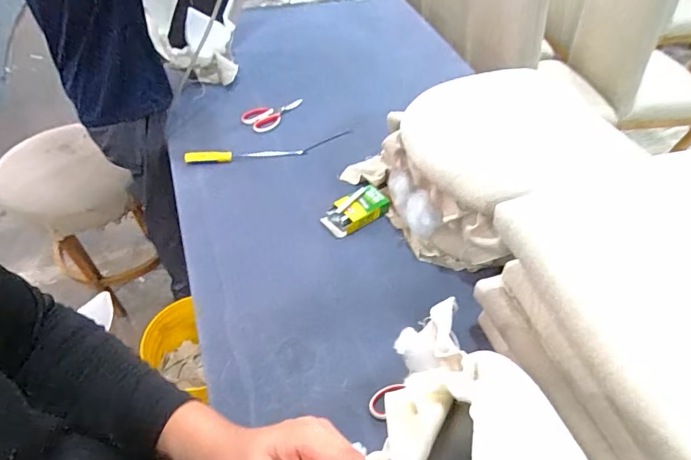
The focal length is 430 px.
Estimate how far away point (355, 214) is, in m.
0.991
